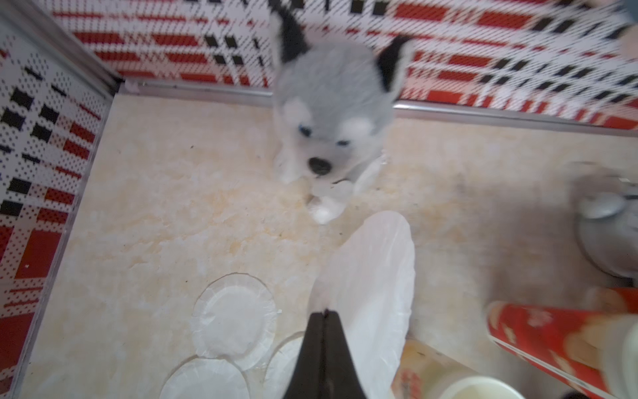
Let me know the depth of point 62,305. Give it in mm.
311 millimeters or so.

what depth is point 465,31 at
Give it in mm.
Close to 327 millimeters.

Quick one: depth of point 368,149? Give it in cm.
The depth is 22.1 centimeters.

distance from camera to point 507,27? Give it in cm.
Looks like 32.0 centimeters.

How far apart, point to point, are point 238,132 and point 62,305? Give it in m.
Somewhere around 0.336 meters.

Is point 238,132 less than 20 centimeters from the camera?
Nope

